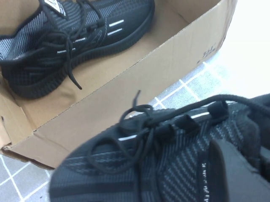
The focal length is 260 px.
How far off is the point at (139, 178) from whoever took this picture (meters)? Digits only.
0.152
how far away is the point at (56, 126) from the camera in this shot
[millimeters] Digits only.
275
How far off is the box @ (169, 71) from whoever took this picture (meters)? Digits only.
0.351
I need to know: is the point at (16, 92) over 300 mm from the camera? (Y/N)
Y
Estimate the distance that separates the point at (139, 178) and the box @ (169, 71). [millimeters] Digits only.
223
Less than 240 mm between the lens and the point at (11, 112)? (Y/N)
N
